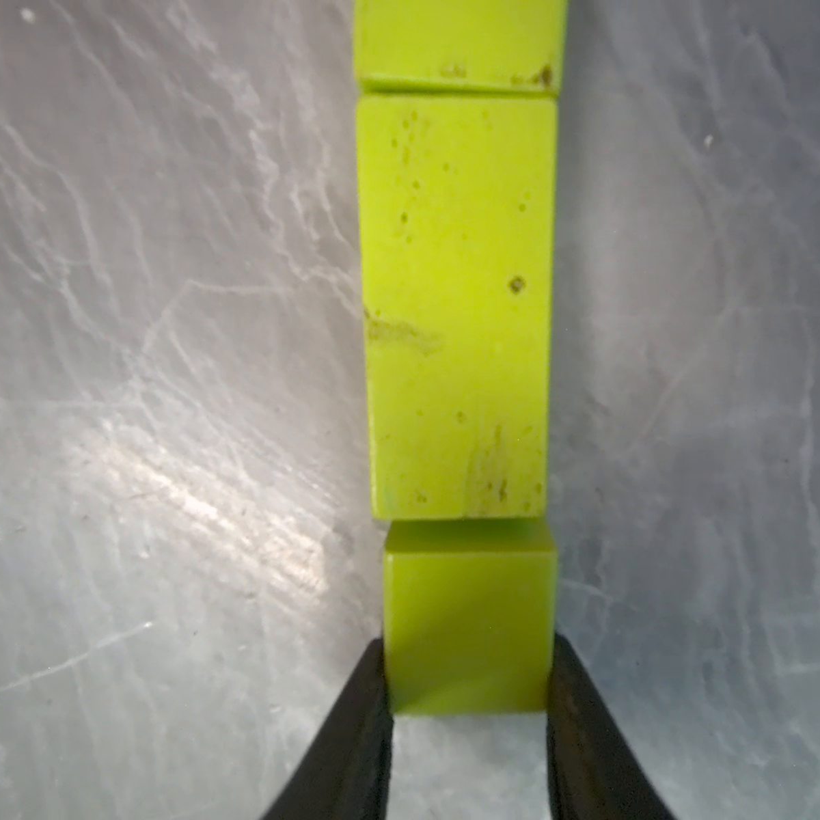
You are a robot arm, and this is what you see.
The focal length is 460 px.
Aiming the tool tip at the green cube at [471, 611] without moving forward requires 0 cm to the left and 2 cm up.
